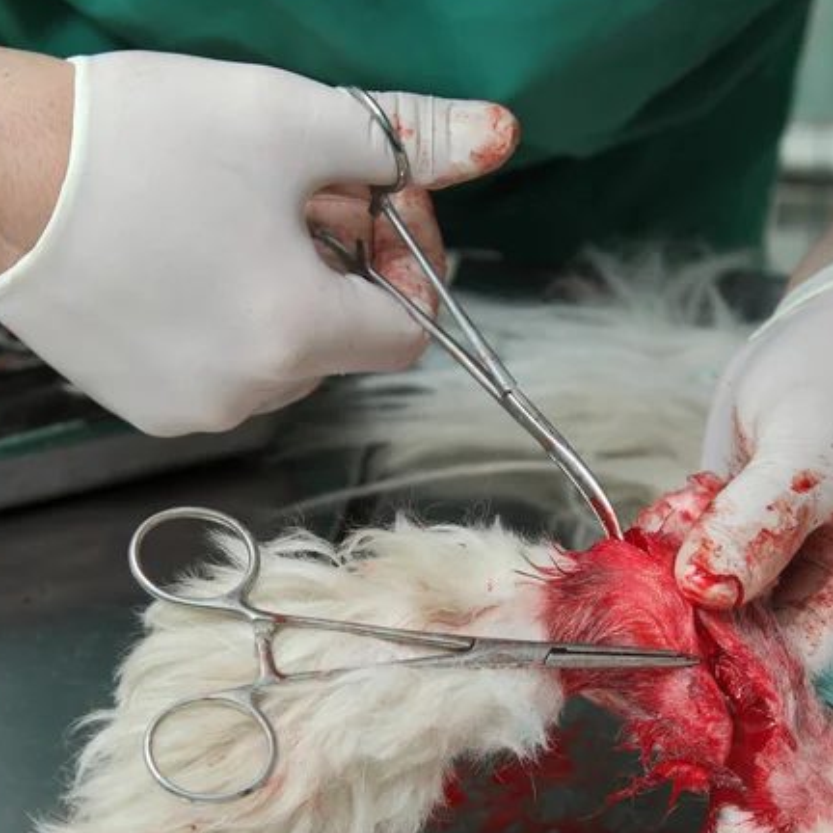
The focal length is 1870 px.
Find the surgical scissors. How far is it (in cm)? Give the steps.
Position in the image: (402, 637)
Edge pixels: (135, 579), (691, 664)
Apparent span = √((691 - 135)² + (664 - 579)²) = 562 px
Real span ≈ 15.5 cm
Distance = focal length · real span / apparent span = 1870 · 15.5 / 562 = 51.6 cm
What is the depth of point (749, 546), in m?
0.525
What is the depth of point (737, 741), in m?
0.531
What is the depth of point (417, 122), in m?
0.595
